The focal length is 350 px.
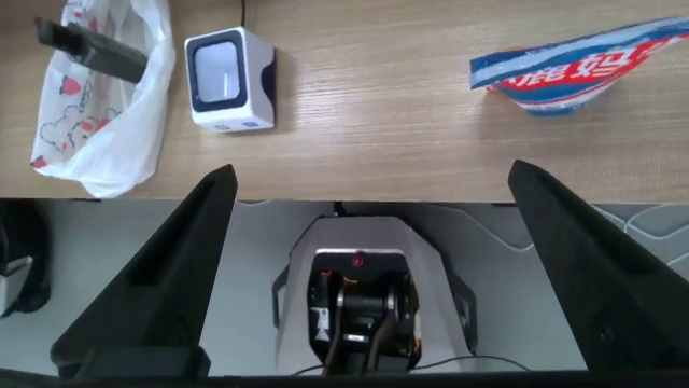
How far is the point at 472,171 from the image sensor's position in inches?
15.08

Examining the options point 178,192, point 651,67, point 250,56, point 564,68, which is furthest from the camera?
point 178,192

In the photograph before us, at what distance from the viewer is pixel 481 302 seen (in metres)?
1.082

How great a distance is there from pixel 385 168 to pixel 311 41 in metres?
0.193

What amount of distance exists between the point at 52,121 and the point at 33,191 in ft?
0.689

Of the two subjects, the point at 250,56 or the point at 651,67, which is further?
the point at 250,56

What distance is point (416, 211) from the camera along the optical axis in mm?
1156

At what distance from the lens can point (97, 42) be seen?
0.474m

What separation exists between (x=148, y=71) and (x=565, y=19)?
1.704 ft

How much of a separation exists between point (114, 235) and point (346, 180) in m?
1.589

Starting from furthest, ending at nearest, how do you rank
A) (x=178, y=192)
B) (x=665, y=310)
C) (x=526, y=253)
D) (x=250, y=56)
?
(x=526, y=253)
(x=178, y=192)
(x=250, y=56)
(x=665, y=310)

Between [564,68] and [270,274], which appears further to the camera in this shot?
[270,274]

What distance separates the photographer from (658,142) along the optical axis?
32.7cm

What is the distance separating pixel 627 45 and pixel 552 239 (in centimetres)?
20.9

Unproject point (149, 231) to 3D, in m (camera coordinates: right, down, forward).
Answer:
(-0.854, 0.168, 1.530)

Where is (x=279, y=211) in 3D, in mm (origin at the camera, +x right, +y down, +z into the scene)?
(-238, 69, 1292)

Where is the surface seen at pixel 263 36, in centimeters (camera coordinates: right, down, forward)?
(-11.1, -21.4, 47.8)

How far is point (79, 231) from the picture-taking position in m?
1.689

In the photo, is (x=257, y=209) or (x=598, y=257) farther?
(x=257, y=209)

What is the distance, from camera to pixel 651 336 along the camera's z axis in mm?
64

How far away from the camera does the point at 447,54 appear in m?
0.392

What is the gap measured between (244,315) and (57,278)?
1.116 meters

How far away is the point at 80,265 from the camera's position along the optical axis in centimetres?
167.4
